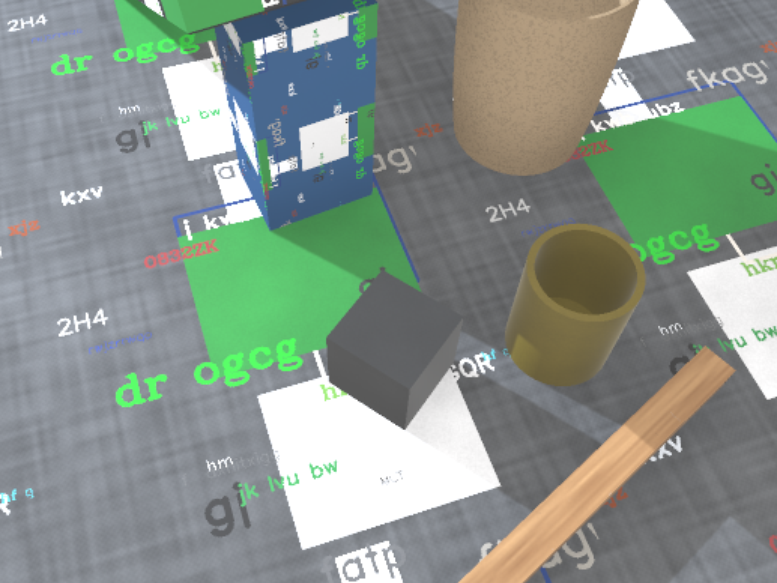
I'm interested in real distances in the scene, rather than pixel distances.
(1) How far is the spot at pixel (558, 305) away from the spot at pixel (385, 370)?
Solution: 2.1 inches.
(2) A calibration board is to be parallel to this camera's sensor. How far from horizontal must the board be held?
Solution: 33 deg.
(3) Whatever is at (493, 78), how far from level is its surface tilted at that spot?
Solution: 88 deg.
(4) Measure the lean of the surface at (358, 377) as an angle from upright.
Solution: 0 deg.
